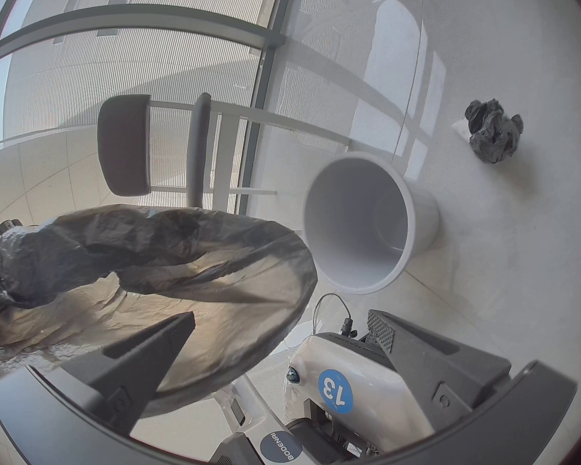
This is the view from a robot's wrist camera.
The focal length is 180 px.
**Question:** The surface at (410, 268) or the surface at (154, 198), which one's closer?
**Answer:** The surface at (410, 268)

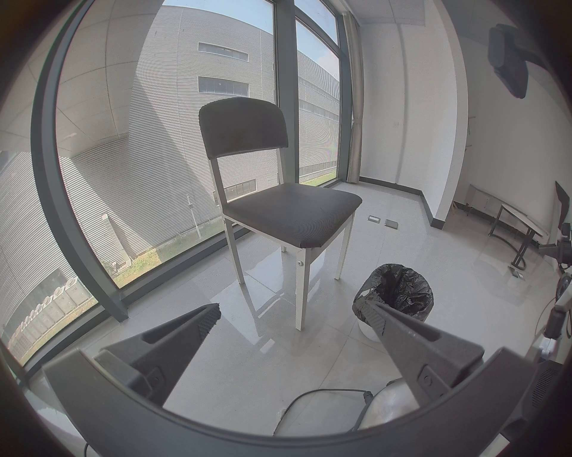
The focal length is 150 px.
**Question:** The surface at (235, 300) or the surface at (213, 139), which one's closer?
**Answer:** The surface at (213, 139)

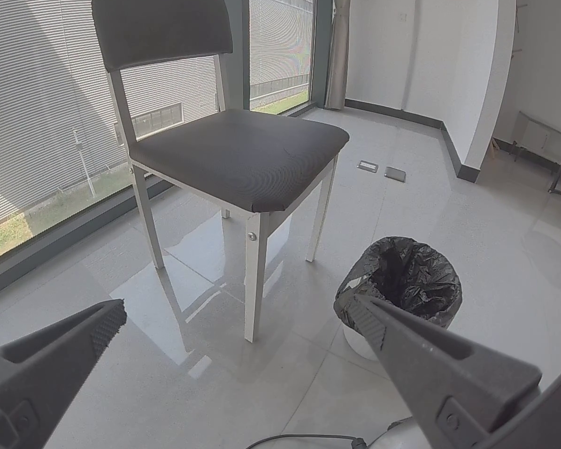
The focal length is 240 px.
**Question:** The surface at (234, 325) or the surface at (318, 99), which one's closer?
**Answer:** The surface at (234, 325)

